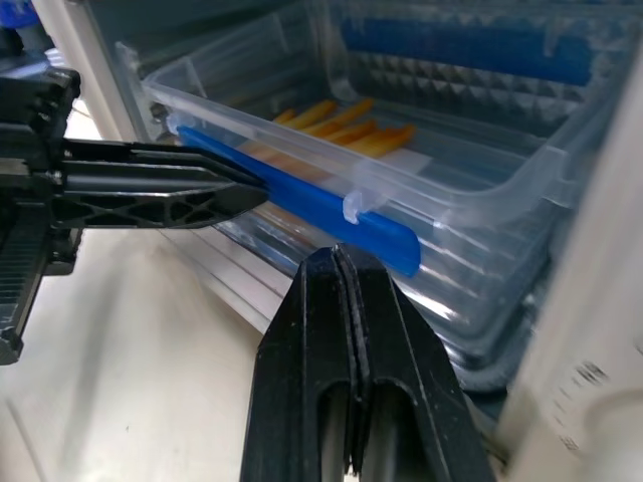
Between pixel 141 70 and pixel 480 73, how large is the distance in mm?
213

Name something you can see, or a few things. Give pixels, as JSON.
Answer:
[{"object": "food container", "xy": [401, 171]}]

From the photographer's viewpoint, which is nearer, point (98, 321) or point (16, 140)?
point (16, 140)

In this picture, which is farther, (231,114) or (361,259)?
(231,114)

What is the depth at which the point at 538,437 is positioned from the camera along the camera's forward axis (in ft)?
0.36

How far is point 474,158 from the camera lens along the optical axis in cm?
25.1

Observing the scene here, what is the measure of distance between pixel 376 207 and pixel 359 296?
58 millimetres

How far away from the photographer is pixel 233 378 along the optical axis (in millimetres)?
198

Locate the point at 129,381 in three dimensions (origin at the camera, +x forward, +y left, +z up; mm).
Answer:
(206, 98, -75)

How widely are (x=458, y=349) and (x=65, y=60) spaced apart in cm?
24.8

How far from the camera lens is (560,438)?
0.10 metres

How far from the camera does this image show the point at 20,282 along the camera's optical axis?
0.394 ft

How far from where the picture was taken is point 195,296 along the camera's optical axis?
247 mm

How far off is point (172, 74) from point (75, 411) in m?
0.19

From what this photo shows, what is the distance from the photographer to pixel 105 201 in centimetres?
13.3

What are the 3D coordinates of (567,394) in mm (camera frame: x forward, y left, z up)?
(96, -62, -38)

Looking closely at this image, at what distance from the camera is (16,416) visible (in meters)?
0.20

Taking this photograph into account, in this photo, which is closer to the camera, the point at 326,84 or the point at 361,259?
the point at 361,259
